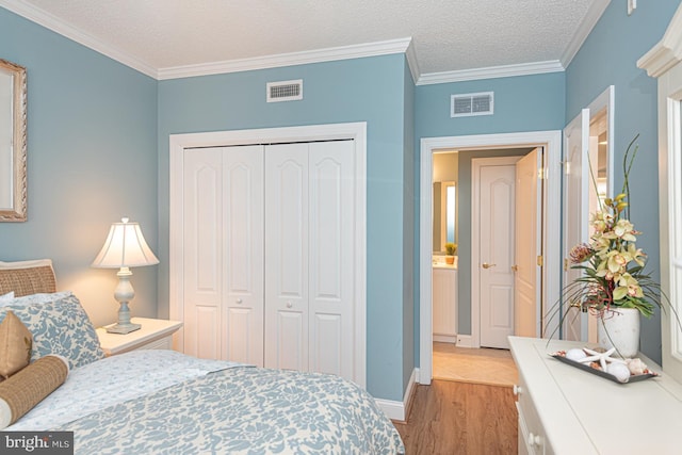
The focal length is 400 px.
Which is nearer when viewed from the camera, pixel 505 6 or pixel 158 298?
pixel 505 6

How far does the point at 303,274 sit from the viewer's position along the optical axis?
3.02 meters

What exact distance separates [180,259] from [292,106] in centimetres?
154

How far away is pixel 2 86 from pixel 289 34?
65.9 inches

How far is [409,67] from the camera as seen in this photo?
3.01 m

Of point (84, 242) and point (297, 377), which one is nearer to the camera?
point (297, 377)

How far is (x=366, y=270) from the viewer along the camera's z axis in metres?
2.85

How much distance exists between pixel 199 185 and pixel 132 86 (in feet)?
2.95

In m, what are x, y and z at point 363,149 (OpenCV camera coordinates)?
(0.16, -0.55, 2.86)

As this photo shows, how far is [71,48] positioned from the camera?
2.62m

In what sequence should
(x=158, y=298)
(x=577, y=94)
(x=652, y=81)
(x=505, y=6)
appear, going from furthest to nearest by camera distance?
(x=158, y=298) → (x=577, y=94) → (x=505, y=6) → (x=652, y=81)

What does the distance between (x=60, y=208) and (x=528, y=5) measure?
311cm

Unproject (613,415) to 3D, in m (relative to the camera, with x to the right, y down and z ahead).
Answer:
(0.72, 0.50, 1.06)

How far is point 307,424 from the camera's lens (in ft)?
4.36

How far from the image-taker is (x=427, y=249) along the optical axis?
3.43m

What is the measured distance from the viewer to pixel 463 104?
10.9 feet

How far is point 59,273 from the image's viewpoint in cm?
254

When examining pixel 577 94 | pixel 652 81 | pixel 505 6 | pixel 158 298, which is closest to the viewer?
pixel 652 81

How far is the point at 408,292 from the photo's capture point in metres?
3.07

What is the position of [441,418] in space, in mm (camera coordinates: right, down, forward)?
(728, 1378, 2895)

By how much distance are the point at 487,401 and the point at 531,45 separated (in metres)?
2.69

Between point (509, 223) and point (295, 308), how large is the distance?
8.86ft

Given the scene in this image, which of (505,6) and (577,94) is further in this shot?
(577,94)
